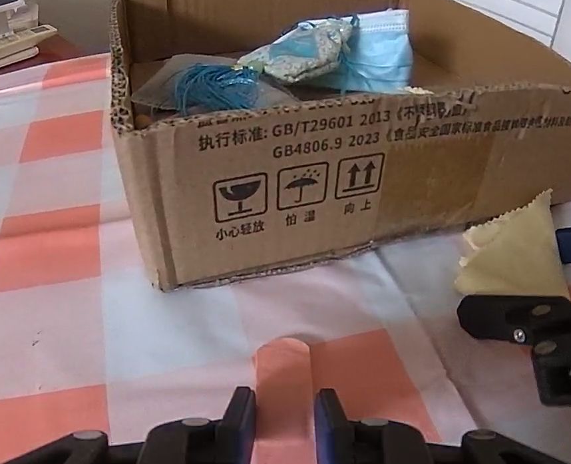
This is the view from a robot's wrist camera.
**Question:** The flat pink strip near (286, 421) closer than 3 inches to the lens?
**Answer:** no

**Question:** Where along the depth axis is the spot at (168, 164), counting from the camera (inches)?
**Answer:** 6.4 inches or so.

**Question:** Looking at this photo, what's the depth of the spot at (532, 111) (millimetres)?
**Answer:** 202 millimetres from the camera.

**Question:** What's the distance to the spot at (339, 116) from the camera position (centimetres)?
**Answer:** Its depth is about 17.2 centimetres.

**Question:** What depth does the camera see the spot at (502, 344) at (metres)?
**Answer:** Around 0.189 metres.

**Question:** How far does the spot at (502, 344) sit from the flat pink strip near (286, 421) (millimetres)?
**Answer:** I get 100 millimetres.

